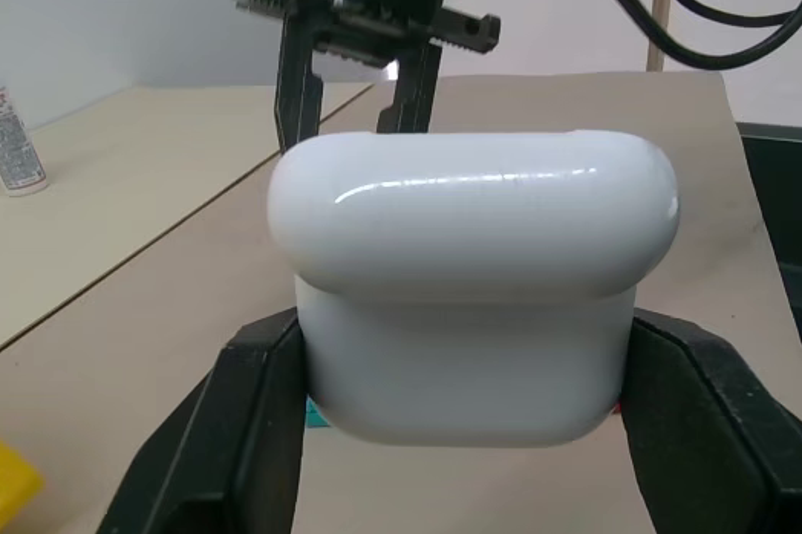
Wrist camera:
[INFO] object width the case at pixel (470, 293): 2 in
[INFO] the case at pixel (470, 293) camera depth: 3 in
